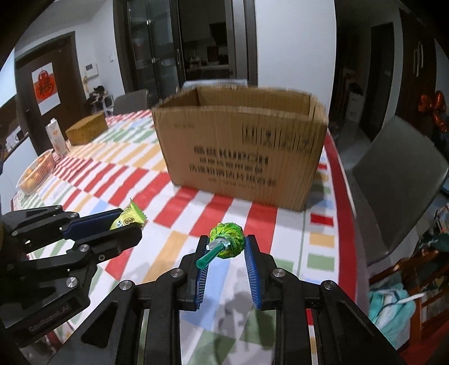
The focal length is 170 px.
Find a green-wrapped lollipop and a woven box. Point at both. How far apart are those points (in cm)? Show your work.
Green-wrapped lollipop: at (226, 243), depth ≈ 10.8 cm
Woven box: at (84, 131), depth ≈ 53.6 cm
Gap across the image ≈ 70.1 cm
Depth gap = 53.6 - 10.8 = 42.8 cm
Straight-line distance = √(gap across the image² + depth gap²) = √(70.1² + 42.8²) = 82.1 cm
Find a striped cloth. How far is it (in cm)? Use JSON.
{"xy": [120, 166], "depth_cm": 38.5}
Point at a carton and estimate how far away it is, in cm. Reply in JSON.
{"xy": [250, 143], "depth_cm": 19.5}
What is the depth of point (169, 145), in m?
0.242
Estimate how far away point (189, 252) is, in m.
0.218
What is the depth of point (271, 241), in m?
0.221
